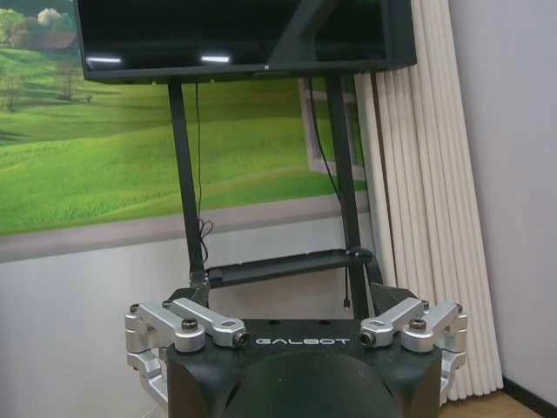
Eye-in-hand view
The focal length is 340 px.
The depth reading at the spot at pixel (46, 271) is 1.094 metres.
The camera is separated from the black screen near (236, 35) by 0.939 metres.
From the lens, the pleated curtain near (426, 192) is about 1.144 metres away.
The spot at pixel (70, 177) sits 1.103 metres from the camera.
